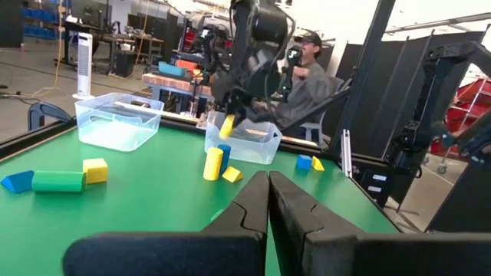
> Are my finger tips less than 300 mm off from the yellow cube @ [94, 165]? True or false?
false
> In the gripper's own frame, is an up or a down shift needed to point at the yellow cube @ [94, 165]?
down
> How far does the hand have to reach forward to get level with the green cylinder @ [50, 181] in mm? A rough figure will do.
222 mm
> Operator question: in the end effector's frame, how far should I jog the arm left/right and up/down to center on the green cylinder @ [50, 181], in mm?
left 301 mm and down 125 mm
